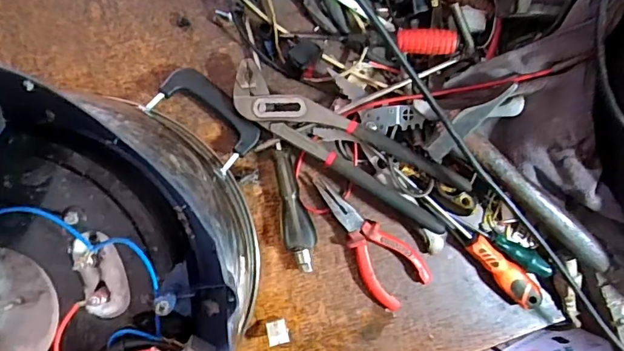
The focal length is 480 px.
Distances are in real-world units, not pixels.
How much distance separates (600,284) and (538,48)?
0.244 meters

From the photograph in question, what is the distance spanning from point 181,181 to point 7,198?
4.15 inches

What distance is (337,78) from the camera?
46.8 centimetres

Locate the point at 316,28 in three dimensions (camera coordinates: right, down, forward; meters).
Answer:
(0.005, -0.148, 0.487)

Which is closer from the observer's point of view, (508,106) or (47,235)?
(47,235)

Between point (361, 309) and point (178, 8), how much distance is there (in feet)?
1.140

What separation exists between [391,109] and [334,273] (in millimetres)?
170

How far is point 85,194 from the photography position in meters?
0.292

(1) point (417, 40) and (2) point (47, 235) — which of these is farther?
(1) point (417, 40)

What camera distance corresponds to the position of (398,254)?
18.74 inches

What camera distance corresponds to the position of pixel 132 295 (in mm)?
293

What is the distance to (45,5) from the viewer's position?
0.458 m

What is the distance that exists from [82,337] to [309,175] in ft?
0.828

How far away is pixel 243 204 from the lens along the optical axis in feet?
1.492

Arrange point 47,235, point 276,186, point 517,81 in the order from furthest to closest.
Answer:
1. point 276,186
2. point 517,81
3. point 47,235

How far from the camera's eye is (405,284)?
0.489 meters

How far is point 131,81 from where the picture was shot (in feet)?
1.521

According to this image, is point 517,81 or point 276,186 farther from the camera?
point 276,186

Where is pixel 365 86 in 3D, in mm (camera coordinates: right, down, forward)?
(54, -90, 489)

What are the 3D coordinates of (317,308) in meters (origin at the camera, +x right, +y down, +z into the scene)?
(0.006, 0.132, 0.478)

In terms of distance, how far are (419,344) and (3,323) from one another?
1.195 feet

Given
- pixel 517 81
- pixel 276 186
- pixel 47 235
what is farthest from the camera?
pixel 276 186

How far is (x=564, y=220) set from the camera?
455 millimetres
